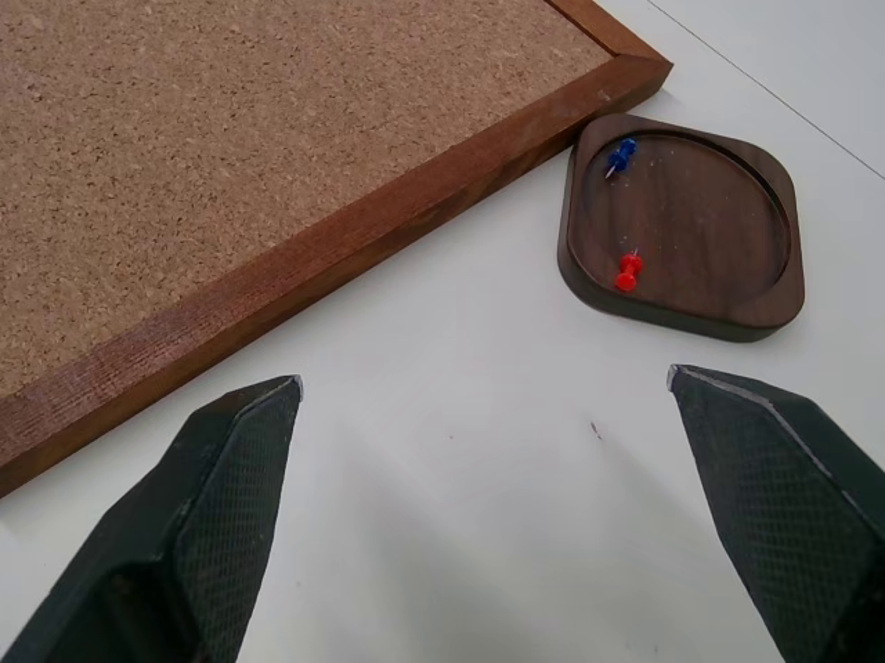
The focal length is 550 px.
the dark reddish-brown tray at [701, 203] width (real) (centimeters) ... 8.9
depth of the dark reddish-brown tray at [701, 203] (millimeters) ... 210
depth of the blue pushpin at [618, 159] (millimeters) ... 213
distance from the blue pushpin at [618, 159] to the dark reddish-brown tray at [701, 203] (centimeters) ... 3.6
